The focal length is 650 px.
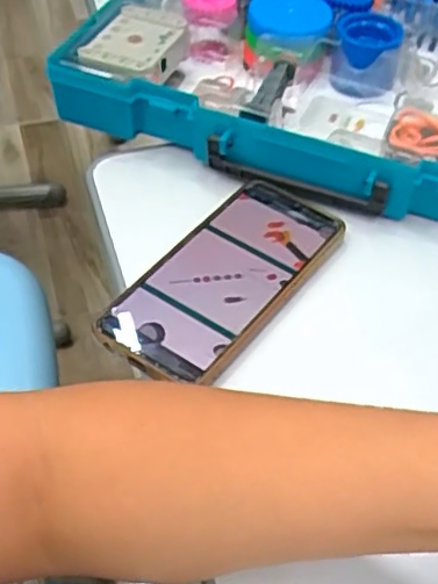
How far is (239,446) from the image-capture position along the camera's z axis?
0.24 m

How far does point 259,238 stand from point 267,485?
203mm

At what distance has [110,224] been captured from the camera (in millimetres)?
501

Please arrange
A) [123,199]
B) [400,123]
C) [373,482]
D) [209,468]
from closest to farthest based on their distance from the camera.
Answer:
1. [373,482]
2. [209,468]
3. [400,123]
4. [123,199]

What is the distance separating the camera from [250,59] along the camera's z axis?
501 mm

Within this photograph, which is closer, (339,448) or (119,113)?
(339,448)

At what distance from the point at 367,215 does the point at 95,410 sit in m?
0.23

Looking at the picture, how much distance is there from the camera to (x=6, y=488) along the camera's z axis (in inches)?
9.86

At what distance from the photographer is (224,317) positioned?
1.216ft

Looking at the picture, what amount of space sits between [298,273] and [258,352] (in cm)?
5.5

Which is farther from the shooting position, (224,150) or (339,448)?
(224,150)

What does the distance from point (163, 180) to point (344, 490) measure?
0.31 meters

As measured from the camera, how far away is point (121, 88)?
1.486 feet

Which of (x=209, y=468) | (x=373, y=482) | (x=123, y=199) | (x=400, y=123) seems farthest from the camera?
(x=123, y=199)

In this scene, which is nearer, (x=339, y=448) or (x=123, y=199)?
(x=339, y=448)

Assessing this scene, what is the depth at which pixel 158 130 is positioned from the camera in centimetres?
46.4

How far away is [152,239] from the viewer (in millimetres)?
499

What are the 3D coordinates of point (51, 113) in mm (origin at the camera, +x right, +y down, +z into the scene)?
(-376, -390, 1619)

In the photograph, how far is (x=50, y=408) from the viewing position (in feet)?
0.93

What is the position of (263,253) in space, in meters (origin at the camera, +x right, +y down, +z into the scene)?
(0.027, -0.021, 0.398)

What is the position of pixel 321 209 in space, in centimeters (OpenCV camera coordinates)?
(6.5, -4.9, 42.5)

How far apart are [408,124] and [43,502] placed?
31.4 centimetres

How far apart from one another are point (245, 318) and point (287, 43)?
0.21 metres
